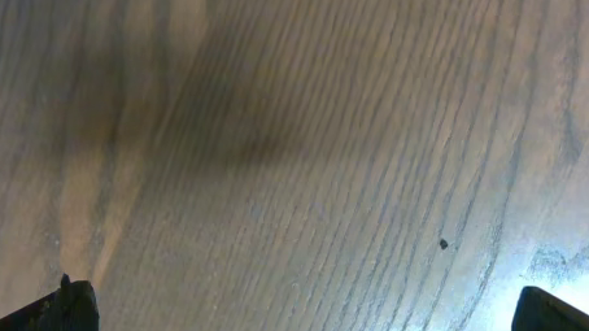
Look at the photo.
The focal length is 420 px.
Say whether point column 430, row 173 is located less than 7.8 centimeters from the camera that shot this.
no
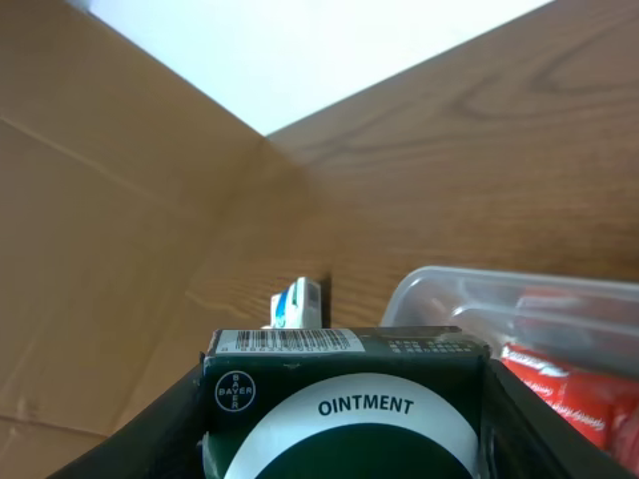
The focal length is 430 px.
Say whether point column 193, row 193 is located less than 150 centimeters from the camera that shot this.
yes
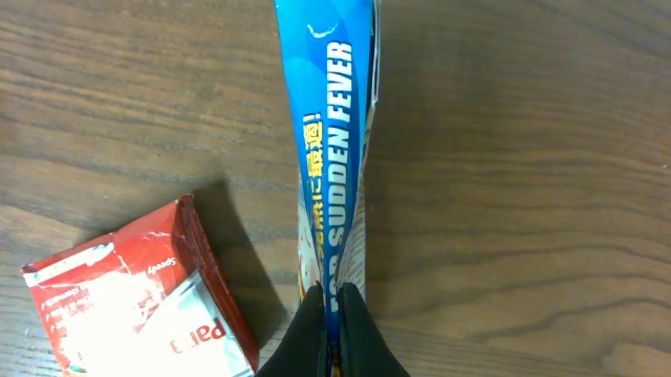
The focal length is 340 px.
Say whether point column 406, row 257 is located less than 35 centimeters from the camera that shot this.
yes
